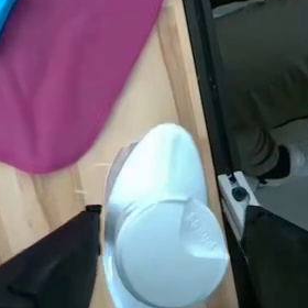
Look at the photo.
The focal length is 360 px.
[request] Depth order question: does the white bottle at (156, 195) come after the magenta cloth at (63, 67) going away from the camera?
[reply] no
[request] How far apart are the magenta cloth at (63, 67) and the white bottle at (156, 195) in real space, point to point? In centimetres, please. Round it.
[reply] The distance is about 18 centimetres.
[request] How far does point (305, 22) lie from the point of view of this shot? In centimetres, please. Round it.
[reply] 50 centimetres.
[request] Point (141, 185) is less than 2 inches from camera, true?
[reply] no
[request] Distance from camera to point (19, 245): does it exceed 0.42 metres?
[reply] no
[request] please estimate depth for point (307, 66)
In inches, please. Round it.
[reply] Depth: 20 inches.
